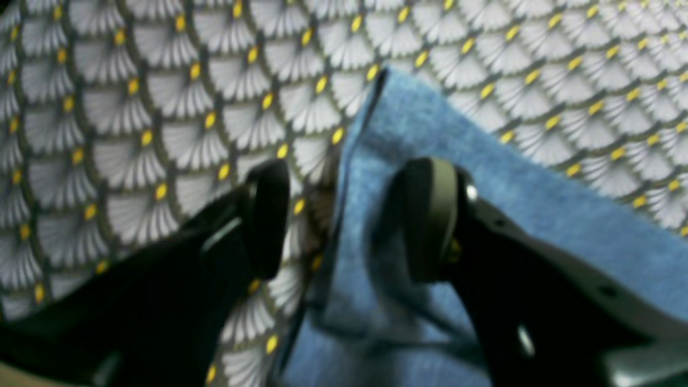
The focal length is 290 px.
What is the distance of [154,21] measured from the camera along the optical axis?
15.2 cm

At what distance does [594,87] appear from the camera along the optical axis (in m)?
0.16

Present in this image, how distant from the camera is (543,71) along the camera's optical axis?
16.4 cm

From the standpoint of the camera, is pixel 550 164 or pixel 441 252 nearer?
pixel 441 252

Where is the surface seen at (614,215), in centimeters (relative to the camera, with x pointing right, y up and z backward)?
(13.8, -1.0, -15.0)

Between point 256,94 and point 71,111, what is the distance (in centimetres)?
8.8

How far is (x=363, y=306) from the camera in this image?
13.0 cm

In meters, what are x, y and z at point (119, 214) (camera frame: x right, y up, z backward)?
(-0.105, -0.008, -0.132)

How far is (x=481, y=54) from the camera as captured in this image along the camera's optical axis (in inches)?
6.42

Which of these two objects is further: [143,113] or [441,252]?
[143,113]

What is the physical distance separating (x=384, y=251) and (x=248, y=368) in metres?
0.08

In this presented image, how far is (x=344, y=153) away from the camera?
5.64 inches

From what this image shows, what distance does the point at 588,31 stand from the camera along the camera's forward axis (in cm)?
17.1

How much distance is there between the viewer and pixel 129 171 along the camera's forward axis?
13.6 cm

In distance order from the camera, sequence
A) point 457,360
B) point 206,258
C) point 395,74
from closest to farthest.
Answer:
point 206,258
point 457,360
point 395,74

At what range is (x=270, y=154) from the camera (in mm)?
143

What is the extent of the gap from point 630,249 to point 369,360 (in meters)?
0.14

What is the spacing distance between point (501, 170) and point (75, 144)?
0.20 m

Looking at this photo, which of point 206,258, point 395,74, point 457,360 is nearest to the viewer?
point 206,258

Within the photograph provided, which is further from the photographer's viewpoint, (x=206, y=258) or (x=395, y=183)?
(x=395, y=183)

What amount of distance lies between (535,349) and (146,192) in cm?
15.7

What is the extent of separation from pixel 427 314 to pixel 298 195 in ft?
0.26

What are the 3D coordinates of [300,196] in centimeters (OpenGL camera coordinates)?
(-2.4, 0.0, -14.0)
